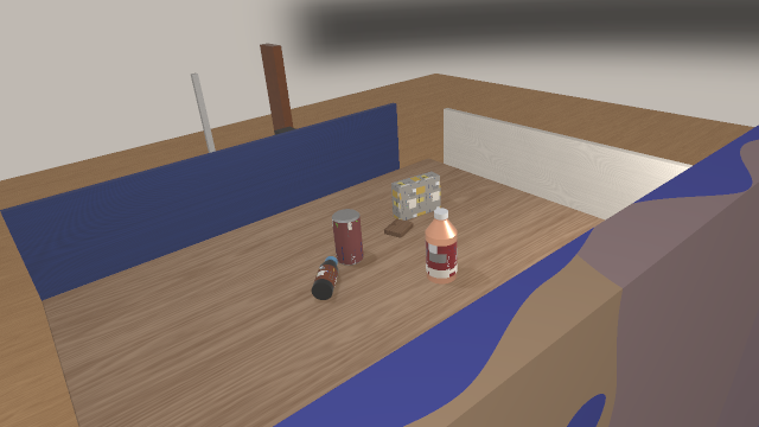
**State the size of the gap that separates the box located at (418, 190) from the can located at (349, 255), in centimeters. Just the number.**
18

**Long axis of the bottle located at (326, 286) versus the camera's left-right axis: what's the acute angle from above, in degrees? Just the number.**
85

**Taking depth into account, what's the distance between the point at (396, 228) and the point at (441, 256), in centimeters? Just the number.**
26

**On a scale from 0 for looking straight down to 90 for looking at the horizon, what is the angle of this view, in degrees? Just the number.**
63

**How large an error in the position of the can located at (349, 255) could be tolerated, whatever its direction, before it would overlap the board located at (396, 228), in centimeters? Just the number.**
11

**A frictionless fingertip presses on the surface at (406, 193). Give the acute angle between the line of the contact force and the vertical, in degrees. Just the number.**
90

